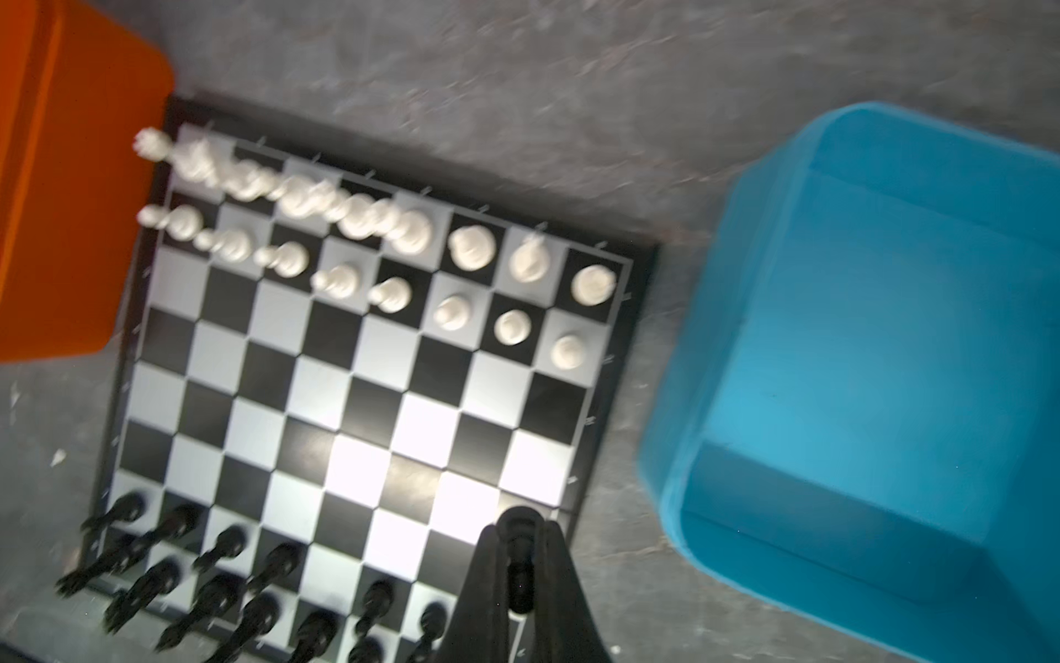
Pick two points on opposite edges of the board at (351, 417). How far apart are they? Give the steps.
True size ≈ 27.2 cm
Opposite edges: (124, 347), (584, 489)
Size in pixels = √((584 − 124)² + (489 − 347)²) = 481 px
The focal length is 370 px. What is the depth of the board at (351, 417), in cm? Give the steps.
Depth = focal length × true size ÷ size in pixels = 370 × 27.2 ÷ 481 = 20.9 cm
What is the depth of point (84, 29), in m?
0.177
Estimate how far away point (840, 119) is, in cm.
14.5
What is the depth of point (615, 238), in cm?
18.7
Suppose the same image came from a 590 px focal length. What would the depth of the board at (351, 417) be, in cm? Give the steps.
Depth = focal length × true size ÷ size in pixels = 590 × 27.2 ÷ 481 = 33.4 cm
